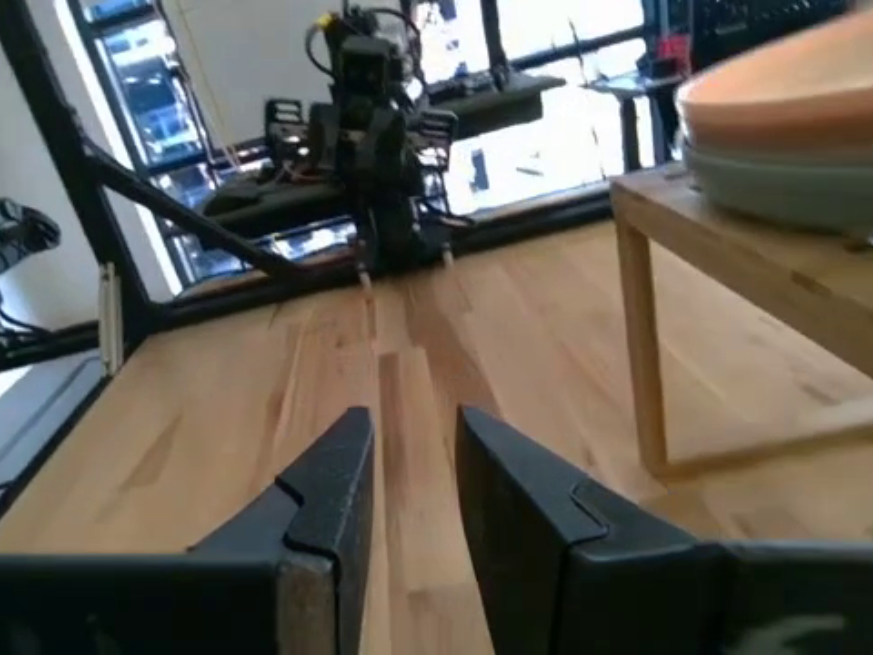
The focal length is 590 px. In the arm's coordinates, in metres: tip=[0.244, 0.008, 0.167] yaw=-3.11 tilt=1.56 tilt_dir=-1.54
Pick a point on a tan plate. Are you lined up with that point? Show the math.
Tan plate: at (826, 91)
Where the gripper would land if lowered straight down: below the image
Offset right in the image ≈ 0.120 m
Offset up in the image ≈ 0.064 m
Image right, in the arm's axes = (cos(yaw), sin(yaw)) = (cos(-3.11), sin(-3.11)) = (-1.000, -0.032)
Image up, in the arm's axes = (-sin(yaw), cos(yaw)) = (0.032, -1.000)
Move = offset right * image right + offset up * image up = 0.120 * (-1.000, -0.032) + 0.064 * (0.032, -1.000) = (-0.118, -0.068) m
Goal = tip + move = (0.244, 0.008) + (-0.118, -0.068) = (0.126, -0.060) m
Length of the move = sqrt((-0.118)^2 + (-0.068)^2) = 0.136 m
Lined up (within 0.02 m)? 0.136 >= 0.02, so no
